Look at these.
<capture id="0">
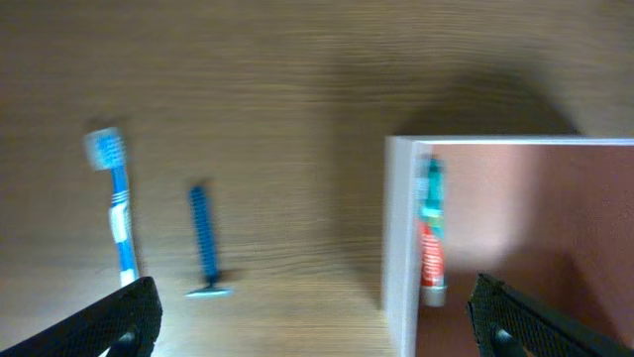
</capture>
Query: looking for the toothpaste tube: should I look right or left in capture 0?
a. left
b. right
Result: b
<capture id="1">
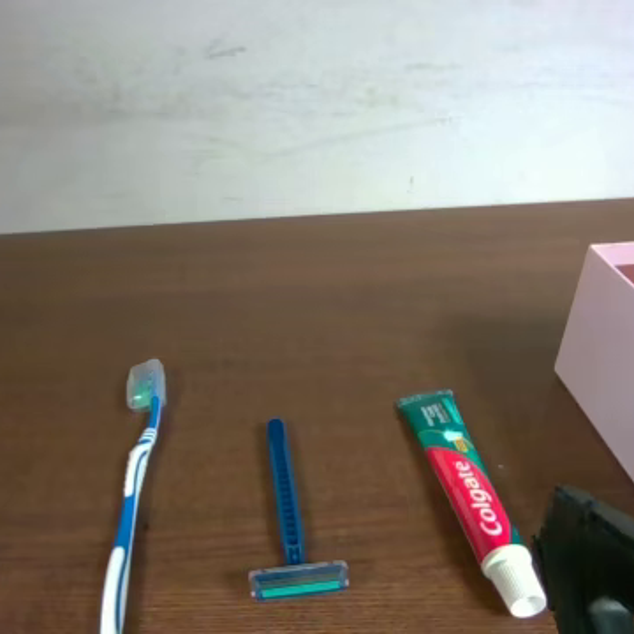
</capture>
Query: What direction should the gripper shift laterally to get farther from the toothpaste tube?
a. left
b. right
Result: a
